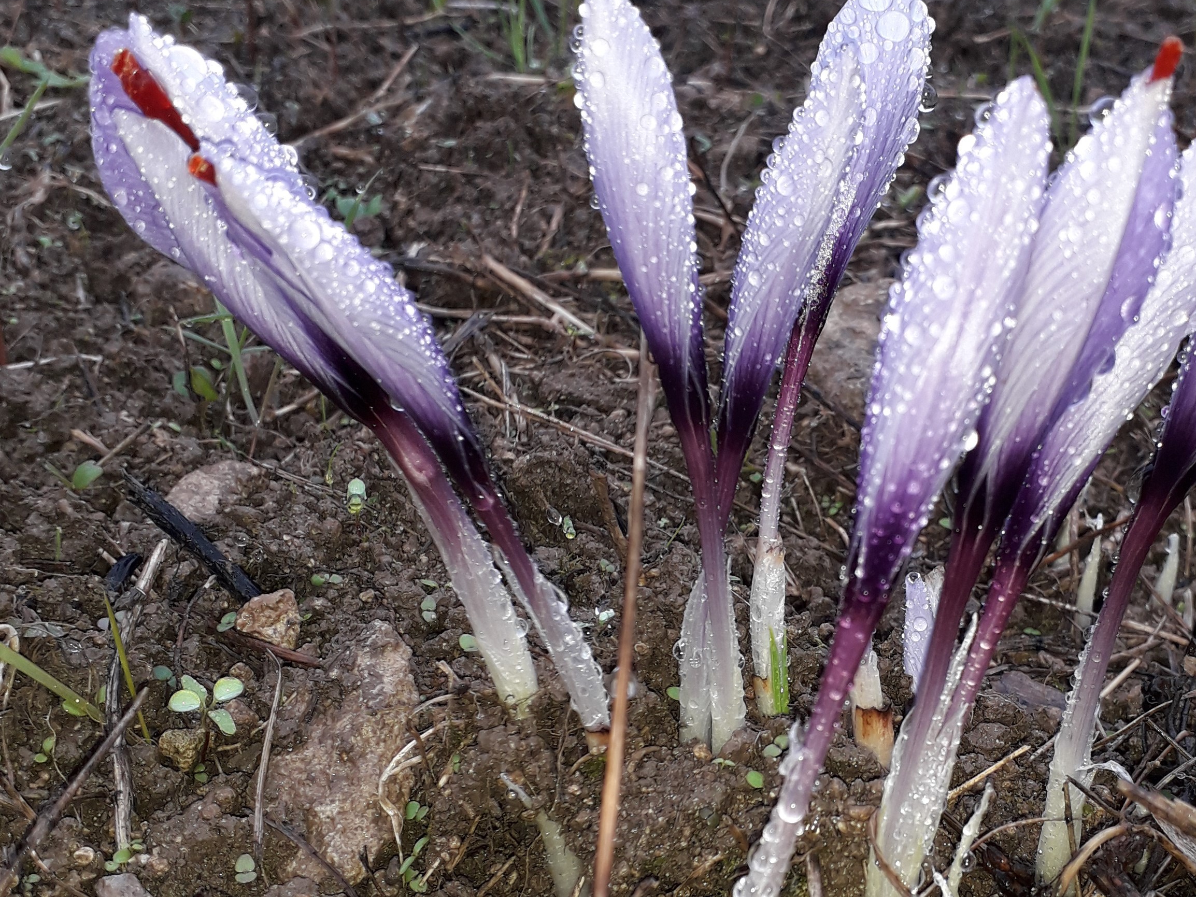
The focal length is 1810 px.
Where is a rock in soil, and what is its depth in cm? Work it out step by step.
Position in the image: (349, 756)
Edges: (319, 855), (390, 627)
Apparent span = √((390 - 319)² + (855 - 627)²) = 239 px
Physical span ≈ 2.8 cm
Depth = focal length × physical span / apparent span = 1810 × 2.8 / 239 = 21.2 cm
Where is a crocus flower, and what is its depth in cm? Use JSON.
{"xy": [906, 465], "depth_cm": 16.1}
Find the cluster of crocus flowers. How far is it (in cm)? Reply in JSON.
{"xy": [1060, 420], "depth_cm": 16.8}
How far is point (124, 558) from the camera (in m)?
0.243
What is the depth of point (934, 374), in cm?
15.7
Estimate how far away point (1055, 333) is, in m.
0.160
